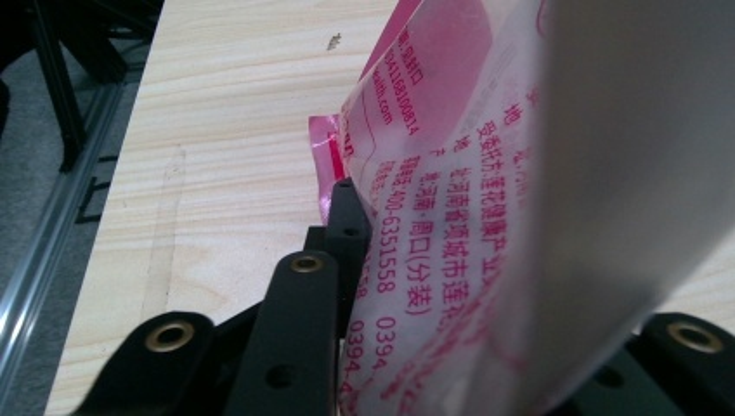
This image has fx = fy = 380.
- When you look at this picture and think about how far things are from the camera, which would you say is nearer, pixel (x=182, y=127) or pixel (x=122, y=234)?
- pixel (x=122, y=234)
- If I'm looking through this camera, how far away is pixel (x=84, y=290)?
- 15.2 cm
- Pixel (x=370, y=19) is how far from the camera?
- 22.6 cm
